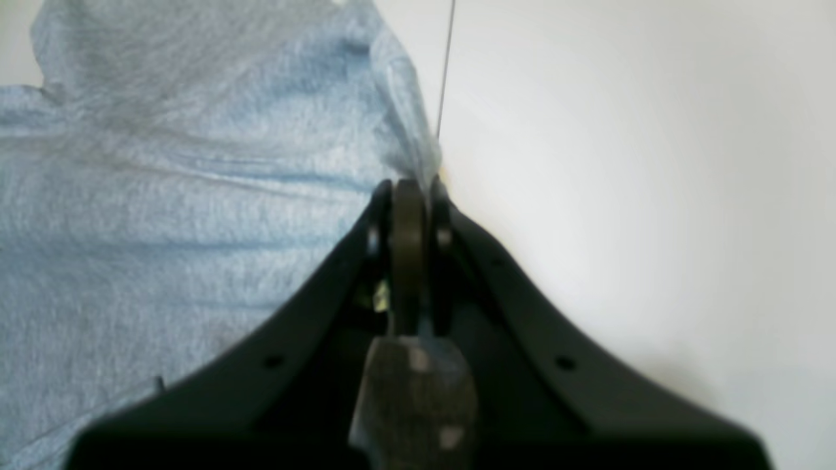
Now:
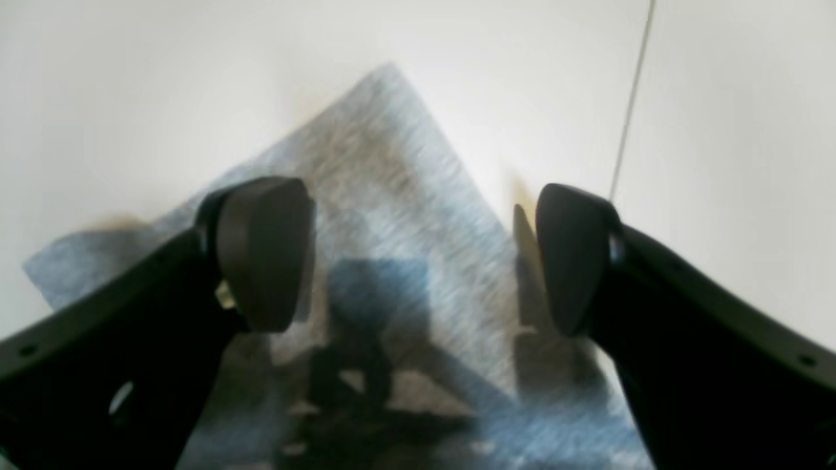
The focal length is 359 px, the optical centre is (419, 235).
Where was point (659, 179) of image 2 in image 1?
[505, 47]
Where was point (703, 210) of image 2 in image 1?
[548, 64]
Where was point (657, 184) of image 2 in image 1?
[503, 51]
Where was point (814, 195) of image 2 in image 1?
[655, 31]
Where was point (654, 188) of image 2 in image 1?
[501, 55]
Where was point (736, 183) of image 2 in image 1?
[576, 36]
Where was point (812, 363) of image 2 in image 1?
on the gripper
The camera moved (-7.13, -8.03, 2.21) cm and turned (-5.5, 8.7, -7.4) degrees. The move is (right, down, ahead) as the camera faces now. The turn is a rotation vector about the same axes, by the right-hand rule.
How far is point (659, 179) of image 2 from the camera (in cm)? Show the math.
Same point in image 1: (505, 47)
Lens distortion: small
With the camera's turn undone = (505, 47) rotated by (5.5, -8.7, 7.4) degrees = (478, 17)
Shift in x = 478 - 659 = -181 px
Pixels from centre = 478 - 419 = 59 px
Depth = (focal length * move right - pixels from centre * move ahead) / shift = (359 * (-7.13) - 59 * 2.21) / (-181) = (-2559.67 - 130.39) / (-181) = -2690.06 / (-181) = 14.9 cm
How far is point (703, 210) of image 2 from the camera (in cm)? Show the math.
Same point in image 1: (548, 64)
Lens distortion: small
With the camera's turn undone = (548, 64) rotated by (5.5, -8.7, 7.4) degrees = (517, 44)
Shift in x = 517 - 703 = -186 px
Pixels from centre = 517 - 419 = 98 px
Depth = (focal length * move right - pixels from centre * move ahead) / shift = (359 * (-7.13) - 98 * 2.21) / (-186) = (-2559.67 - 216.58) / (-186) = -2776.25 / (-186) = 14.9 cm
